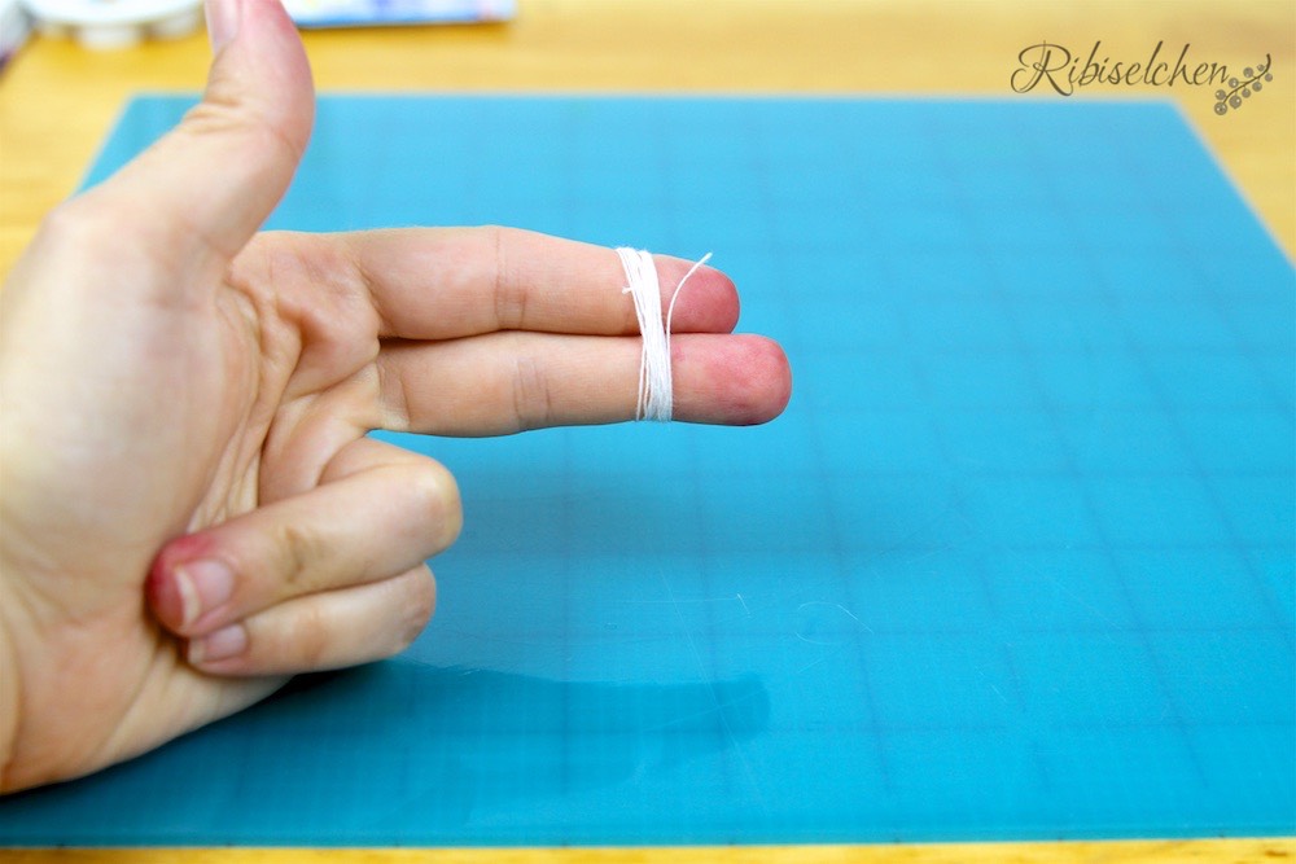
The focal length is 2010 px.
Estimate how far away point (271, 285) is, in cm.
34.7
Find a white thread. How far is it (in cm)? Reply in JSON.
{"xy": [652, 332], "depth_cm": 35.5}
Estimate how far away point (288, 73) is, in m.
0.317
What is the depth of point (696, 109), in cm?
51.0
